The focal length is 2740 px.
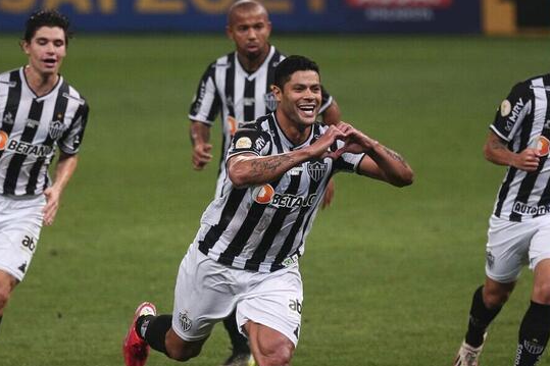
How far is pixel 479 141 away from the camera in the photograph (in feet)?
124

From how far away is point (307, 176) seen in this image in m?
14.9

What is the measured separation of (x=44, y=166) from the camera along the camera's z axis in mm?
17746

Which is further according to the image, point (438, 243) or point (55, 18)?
point (438, 243)

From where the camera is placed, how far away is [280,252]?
1538cm

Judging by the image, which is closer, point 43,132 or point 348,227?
point 43,132

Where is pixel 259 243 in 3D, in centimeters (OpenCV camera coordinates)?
(-9, 34, 1530)

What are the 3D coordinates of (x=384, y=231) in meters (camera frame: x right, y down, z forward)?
(1.09, 0.49, 27.29)

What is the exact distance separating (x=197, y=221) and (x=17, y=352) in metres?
9.23

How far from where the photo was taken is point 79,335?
20016 mm

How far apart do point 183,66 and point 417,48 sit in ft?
24.5

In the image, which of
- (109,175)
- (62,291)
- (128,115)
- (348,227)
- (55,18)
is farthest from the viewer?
(128,115)

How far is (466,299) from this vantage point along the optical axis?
2215 cm

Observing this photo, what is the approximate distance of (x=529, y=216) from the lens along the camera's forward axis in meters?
17.5

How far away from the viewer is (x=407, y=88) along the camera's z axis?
48001 mm

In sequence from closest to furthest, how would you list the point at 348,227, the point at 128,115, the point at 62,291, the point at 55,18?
the point at 55,18 < the point at 62,291 < the point at 348,227 < the point at 128,115

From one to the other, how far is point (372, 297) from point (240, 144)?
7694 millimetres

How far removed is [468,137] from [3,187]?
21.4 m

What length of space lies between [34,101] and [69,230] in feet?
32.5

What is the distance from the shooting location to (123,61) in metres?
53.8

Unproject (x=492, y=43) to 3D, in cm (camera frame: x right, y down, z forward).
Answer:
(467, -300, 5894)

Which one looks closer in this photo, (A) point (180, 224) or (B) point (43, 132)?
(B) point (43, 132)

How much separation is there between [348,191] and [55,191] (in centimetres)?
1477
